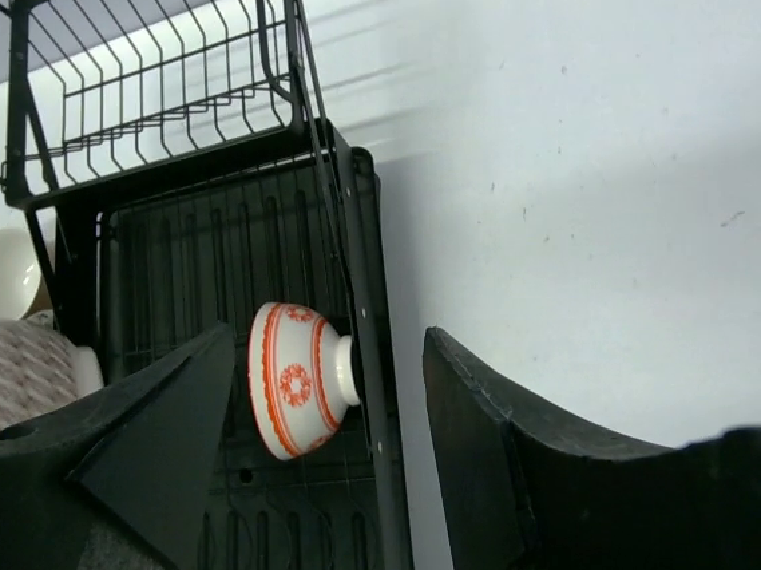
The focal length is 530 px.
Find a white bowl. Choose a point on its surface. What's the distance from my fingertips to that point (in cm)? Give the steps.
Where the fingertips would meet: pixel (324, 339), depth ≈ 14.9 cm
White bowl: pixel (298, 367), depth ≈ 34.1 cm
Forward = object depth - fingertip depth = 34.1 - 14.9 = 19.2 cm
Right of the fingertips ≈ -2.3 cm
Down from the fingertips ≈ 4.2 cm
Distance = √(forward² + right² + down²) = √(19.2² + (-2.3)² + 4.2²) = 19.8 cm
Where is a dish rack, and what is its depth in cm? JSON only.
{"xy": [191, 169], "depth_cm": 43.8}
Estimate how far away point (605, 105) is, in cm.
44.1
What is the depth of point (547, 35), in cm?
46.8
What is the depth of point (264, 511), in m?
0.46
